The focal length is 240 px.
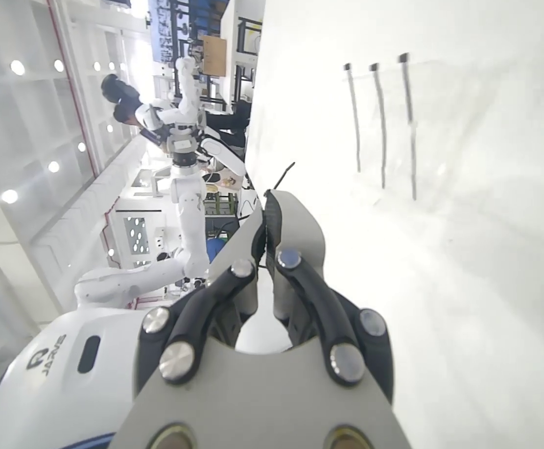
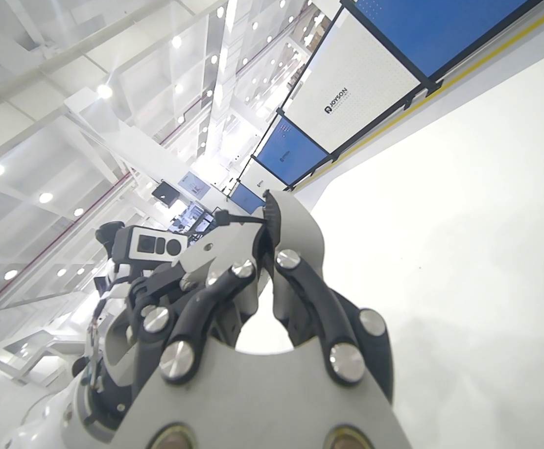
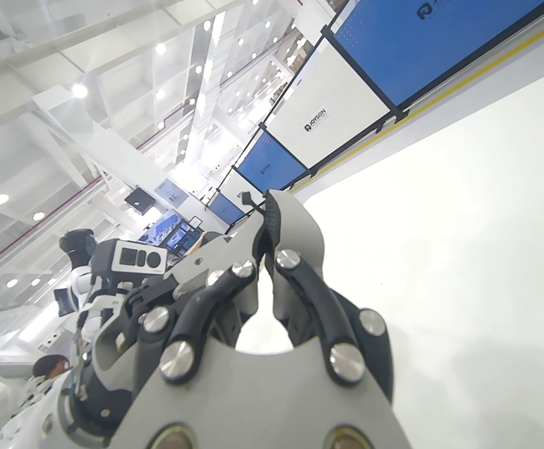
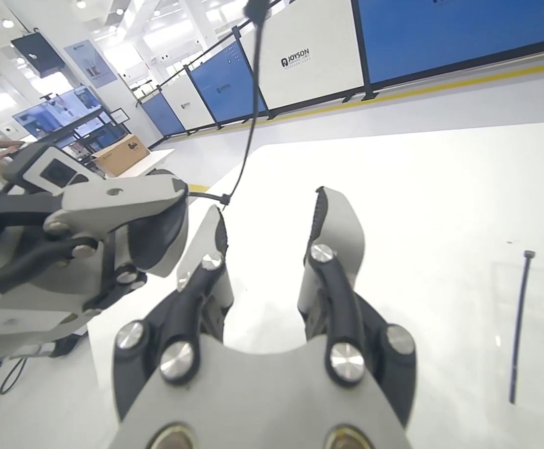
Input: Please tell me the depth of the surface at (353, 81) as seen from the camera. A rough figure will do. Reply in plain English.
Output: It's about 2.09 m away.
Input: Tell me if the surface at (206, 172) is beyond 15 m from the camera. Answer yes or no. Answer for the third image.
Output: No.
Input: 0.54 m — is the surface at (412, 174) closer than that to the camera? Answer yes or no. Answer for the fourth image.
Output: Yes.
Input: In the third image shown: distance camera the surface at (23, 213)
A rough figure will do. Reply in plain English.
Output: Maybe 5.47 m.
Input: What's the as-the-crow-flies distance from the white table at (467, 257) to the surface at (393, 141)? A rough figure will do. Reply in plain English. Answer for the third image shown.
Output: roughly 2.00 m
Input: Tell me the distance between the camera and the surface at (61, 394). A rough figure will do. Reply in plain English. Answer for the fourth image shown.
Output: 1.28 m, roughly.
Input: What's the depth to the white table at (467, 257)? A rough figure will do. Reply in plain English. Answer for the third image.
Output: Around 0.22 m.
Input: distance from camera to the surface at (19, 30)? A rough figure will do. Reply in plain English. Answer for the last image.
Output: Close to 3.11 m.
